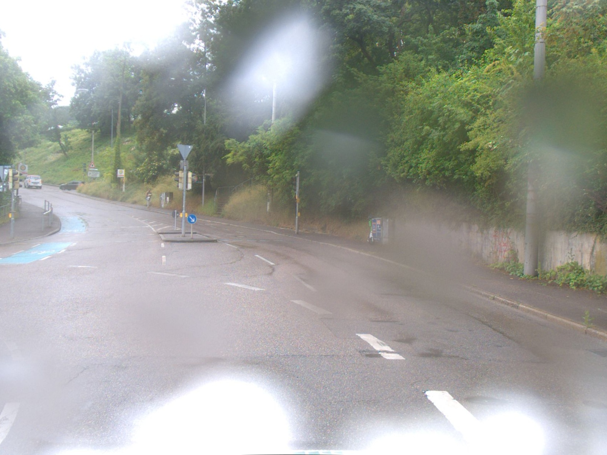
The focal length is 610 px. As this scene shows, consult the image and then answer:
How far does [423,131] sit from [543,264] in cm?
656

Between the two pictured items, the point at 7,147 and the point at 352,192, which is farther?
the point at 7,147

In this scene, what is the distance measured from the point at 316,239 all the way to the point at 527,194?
15.1m

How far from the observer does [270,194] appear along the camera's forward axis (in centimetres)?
4216

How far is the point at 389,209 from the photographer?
27111 millimetres

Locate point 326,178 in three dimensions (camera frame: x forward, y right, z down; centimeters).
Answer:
(3339, 128, -256)

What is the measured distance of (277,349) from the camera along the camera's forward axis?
289 inches

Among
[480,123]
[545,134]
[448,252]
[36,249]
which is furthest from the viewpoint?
[36,249]

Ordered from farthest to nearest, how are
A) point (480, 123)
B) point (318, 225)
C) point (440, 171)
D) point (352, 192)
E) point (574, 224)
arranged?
point (318, 225) > point (352, 192) > point (440, 171) > point (480, 123) > point (574, 224)

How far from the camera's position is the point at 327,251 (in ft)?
77.6

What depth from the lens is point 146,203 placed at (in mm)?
61371

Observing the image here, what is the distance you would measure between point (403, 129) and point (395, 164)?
1289 millimetres

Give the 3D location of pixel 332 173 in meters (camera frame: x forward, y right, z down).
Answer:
(31.65, 1.50, -2.67)

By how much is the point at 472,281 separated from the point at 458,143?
20.9 ft

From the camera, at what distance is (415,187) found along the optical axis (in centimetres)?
2388

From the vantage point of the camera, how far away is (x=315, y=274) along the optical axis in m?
16.2

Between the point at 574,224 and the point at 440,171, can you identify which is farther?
the point at 440,171

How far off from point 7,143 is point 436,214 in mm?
27003

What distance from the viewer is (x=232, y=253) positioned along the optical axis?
72.1 feet

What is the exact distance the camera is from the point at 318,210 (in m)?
36.1

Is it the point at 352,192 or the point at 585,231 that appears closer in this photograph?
the point at 585,231

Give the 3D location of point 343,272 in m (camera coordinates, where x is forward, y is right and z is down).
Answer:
(16.70, 1.09, 1.17)

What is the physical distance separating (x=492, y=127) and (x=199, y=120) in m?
45.9
